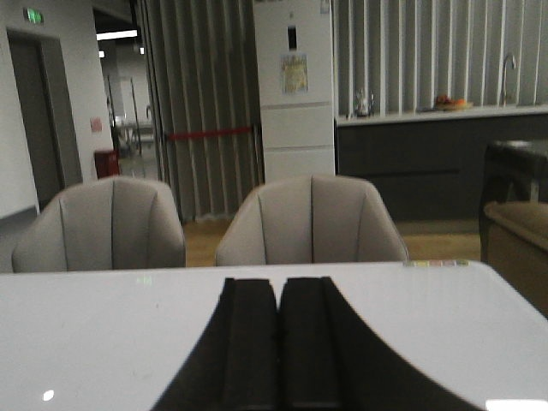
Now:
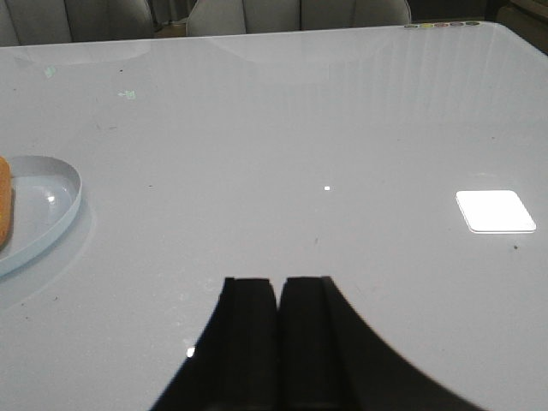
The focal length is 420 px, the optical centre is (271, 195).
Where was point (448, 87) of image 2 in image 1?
[445, 338]
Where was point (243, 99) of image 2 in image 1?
hidden
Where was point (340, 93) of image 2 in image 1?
hidden
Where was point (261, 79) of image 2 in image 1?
hidden
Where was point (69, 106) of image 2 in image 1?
[110, 343]
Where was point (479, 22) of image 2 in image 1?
[469, 262]
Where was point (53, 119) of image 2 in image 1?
[95, 358]
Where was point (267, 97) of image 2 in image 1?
hidden
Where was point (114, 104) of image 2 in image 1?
[149, 341]
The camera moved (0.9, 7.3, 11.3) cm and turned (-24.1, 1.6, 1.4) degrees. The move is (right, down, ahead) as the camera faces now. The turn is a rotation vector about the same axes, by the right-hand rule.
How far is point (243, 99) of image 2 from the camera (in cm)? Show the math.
In image 1: hidden, so can't triangulate
Depth ≈ 58.7 cm
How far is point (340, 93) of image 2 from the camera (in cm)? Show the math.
In image 1: hidden, so can't triangulate
Depth ≈ 58.4 cm
